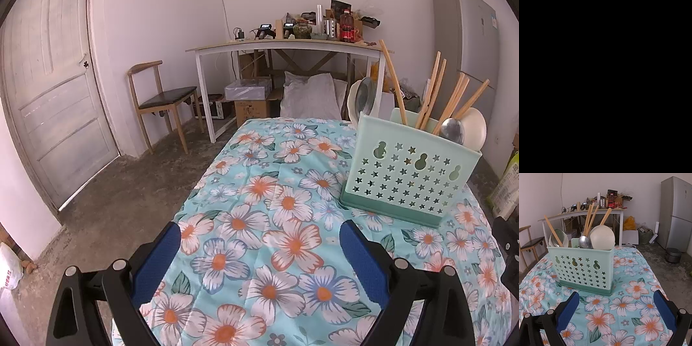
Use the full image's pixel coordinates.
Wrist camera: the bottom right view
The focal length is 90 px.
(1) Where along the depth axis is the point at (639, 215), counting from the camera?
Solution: 192 cm
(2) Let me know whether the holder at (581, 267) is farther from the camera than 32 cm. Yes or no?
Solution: no
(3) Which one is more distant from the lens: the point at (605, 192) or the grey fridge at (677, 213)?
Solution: the point at (605, 192)
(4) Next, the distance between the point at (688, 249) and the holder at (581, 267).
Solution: 234 cm
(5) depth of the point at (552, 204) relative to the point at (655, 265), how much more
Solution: 51 cm
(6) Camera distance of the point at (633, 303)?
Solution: 21 cm
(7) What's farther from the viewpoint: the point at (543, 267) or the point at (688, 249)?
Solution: the point at (688, 249)
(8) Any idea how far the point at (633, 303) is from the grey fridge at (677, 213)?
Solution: 189 cm
